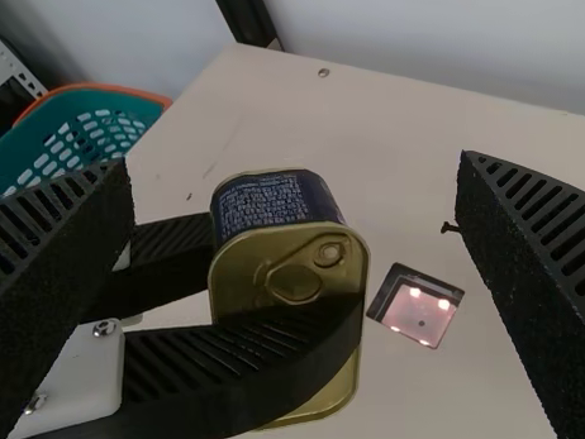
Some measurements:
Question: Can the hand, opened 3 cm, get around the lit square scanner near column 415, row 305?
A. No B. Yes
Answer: A.

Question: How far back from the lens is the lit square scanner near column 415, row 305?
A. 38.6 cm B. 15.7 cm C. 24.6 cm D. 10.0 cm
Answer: A.

